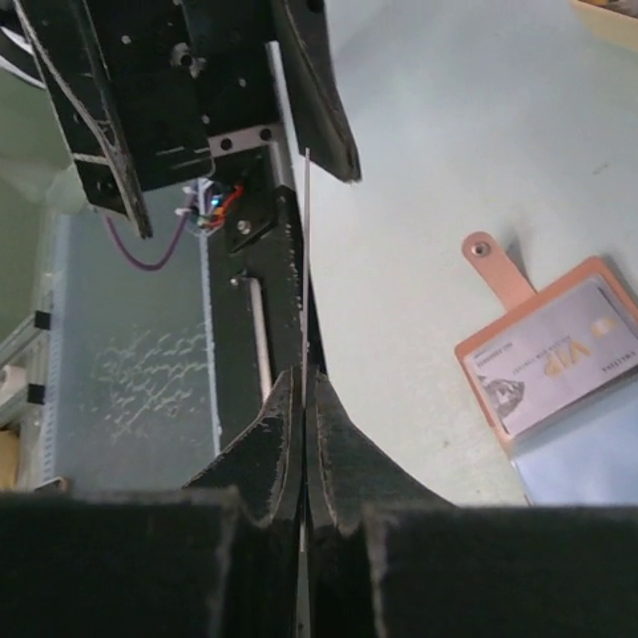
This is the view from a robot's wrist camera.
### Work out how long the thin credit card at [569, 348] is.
89 millimetres

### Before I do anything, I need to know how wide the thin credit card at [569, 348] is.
55 millimetres

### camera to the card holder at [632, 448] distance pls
284 millimetres

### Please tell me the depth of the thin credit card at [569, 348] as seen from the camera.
324 millimetres

